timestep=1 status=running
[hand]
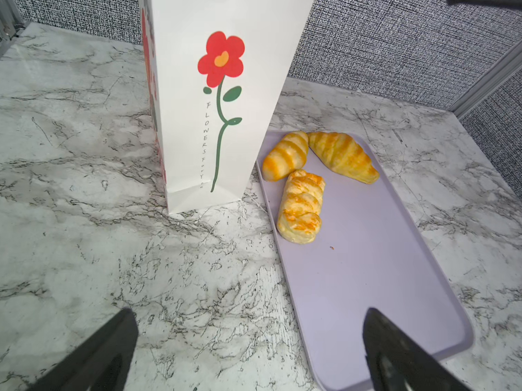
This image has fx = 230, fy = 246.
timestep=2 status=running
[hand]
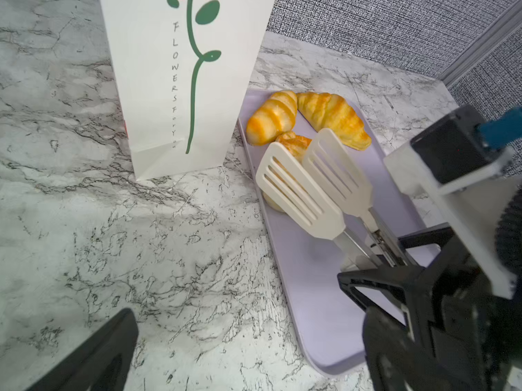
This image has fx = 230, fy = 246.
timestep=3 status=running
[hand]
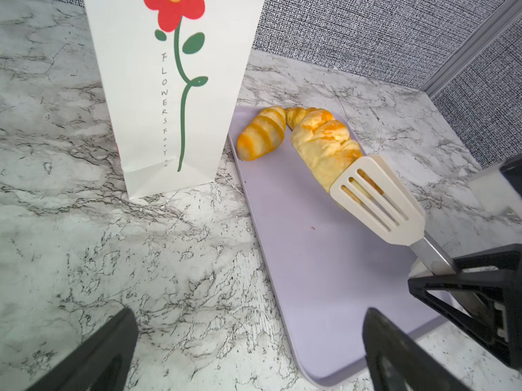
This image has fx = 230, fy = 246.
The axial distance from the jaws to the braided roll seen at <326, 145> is 176 mm.
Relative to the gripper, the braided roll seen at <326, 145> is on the right.
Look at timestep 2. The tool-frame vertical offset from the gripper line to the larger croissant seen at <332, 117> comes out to 16 mm up.
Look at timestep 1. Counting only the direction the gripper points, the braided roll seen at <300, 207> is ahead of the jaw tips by 220 mm.
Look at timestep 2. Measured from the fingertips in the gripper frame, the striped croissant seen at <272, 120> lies 41 mm right, 19 mm up and 283 mm forward.
